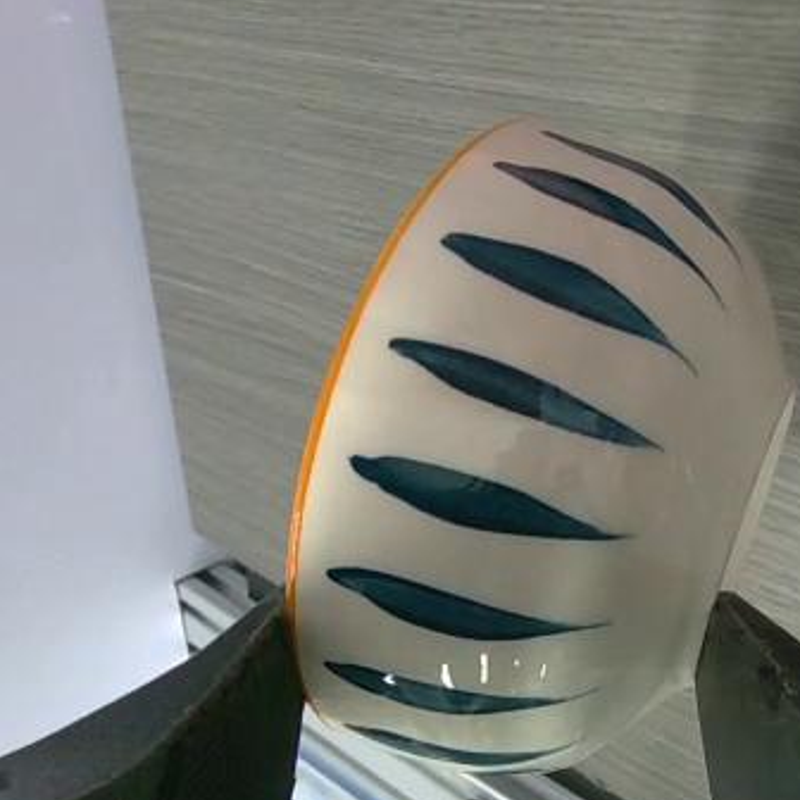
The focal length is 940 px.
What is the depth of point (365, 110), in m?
0.290
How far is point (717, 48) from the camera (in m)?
0.212
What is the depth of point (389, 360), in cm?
11.8
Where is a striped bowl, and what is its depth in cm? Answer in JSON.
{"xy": [555, 410], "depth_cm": 11.6}
